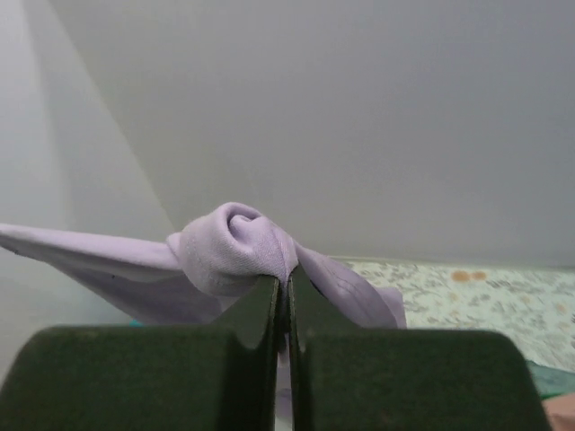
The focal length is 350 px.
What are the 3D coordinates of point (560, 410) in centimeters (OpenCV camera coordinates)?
(34.3, 24.1, 44.0)

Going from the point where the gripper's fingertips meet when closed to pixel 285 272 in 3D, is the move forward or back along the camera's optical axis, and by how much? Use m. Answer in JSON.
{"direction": "back", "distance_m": 0.028}

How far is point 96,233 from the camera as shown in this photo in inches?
38.36

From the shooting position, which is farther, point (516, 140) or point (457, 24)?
point (516, 140)

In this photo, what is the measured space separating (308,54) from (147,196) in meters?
0.699

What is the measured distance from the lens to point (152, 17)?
0.805m

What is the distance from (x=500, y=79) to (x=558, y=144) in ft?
0.544

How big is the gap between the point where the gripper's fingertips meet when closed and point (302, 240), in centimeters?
90.0

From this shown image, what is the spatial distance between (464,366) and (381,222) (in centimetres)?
89.6

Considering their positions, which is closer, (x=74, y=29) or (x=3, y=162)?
(x=3, y=162)

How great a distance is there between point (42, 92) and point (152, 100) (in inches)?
9.88

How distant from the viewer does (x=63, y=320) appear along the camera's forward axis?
89.0 cm

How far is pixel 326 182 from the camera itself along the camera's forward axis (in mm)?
892

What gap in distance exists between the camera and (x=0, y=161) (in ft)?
2.524

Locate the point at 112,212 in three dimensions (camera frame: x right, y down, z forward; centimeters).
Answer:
(-50.9, -2.1, 102.1)

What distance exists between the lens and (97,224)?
0.977 metres

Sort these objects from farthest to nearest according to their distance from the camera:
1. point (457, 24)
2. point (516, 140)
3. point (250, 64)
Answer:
point (250, 64)
point (516, 140)
point (457, 24)

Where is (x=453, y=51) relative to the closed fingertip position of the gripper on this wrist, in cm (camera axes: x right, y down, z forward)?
(29.4, -31.7, 47.0)

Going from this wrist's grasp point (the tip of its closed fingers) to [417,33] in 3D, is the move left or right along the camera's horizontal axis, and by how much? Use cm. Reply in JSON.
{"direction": "right", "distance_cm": 23.3}

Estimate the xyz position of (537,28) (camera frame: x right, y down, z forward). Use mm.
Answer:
(398, -305, 556)

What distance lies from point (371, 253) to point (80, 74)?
922mm

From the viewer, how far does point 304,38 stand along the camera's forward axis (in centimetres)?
70.7

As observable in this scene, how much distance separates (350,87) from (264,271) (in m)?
0.686

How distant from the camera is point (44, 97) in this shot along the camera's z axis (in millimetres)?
850

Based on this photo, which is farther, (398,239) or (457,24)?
(398,239)

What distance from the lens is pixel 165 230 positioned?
1.209m

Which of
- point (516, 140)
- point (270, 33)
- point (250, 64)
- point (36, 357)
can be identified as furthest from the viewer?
point (250, 64)
